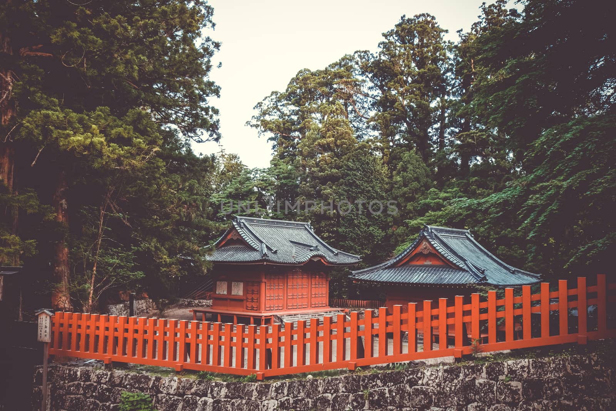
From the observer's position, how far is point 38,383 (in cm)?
876

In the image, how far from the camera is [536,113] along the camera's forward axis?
10039 mm

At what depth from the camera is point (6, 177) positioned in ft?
34.7

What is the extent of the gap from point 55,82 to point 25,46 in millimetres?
1078

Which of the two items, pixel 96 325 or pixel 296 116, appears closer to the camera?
pixel 96 325

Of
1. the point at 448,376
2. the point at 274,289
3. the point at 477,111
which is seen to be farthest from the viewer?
the point at 274,289

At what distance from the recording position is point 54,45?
10922 millimetres

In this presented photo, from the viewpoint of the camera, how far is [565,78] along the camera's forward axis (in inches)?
360

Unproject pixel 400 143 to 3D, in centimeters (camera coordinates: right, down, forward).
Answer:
(759, -507, 3531)

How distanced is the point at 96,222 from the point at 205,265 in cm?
371

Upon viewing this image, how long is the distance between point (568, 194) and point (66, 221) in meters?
12.3

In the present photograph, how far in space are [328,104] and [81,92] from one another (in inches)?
1099

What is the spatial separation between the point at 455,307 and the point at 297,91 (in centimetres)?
3712

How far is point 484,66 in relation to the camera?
1177 centimetres

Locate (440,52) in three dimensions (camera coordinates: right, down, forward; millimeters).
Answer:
(10800, -12451, 35031)

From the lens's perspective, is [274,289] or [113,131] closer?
[113,131]

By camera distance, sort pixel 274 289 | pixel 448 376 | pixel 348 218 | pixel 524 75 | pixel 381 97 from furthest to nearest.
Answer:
pixel 381 97 → pixel 348 218 → pixel 274 289 → pixel 524 75 → pixel 448 376

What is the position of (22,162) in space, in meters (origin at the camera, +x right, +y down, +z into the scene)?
(-7.66, -1.16, 11.52)

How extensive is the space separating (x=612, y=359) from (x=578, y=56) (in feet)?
20.7

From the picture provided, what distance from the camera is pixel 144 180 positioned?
13.4 metres

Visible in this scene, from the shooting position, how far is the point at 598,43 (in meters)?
8.50

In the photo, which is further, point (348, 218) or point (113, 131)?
point (348, 218)

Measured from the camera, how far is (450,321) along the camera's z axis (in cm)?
633
